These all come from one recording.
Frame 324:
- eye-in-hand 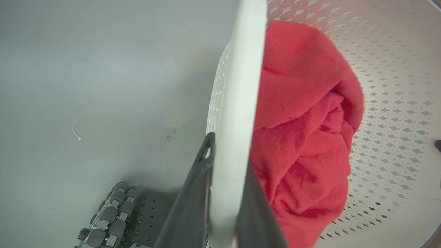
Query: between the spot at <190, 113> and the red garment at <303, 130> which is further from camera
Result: the spot at <190, 113>
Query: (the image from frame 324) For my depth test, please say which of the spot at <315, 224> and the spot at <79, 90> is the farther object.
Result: the spot at <79, 90>
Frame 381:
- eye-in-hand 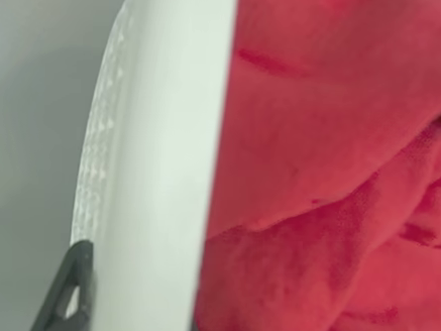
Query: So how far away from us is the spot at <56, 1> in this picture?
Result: 34.4 cm
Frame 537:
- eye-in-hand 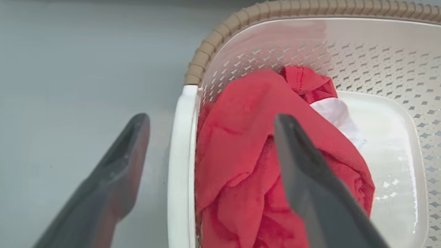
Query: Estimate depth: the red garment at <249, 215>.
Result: 19.1 cm
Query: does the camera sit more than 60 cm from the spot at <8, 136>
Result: no
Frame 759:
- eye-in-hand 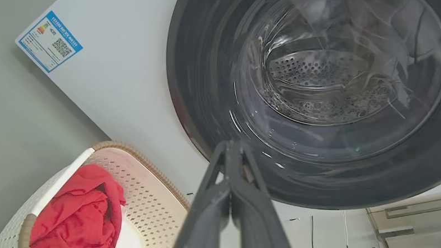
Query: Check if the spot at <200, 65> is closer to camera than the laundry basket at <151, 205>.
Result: yes
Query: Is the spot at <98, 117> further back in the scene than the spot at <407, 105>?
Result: yes
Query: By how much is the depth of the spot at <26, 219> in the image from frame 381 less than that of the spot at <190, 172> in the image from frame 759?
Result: 20.9 cm
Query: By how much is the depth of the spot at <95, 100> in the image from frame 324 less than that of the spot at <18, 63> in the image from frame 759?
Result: 20.9 cm
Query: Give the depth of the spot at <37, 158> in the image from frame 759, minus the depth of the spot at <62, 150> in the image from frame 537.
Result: 17.3 cm
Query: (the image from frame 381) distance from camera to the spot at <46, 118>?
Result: 34.8 cm
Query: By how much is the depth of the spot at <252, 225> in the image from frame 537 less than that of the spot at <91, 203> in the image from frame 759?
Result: 26.6 cm
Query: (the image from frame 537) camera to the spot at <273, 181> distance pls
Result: 19.5 cm
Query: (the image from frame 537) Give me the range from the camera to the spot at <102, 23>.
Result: 34.0 cm
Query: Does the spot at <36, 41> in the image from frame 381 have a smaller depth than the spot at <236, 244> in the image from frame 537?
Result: no
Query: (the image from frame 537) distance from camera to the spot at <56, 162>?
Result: 30.5 cm
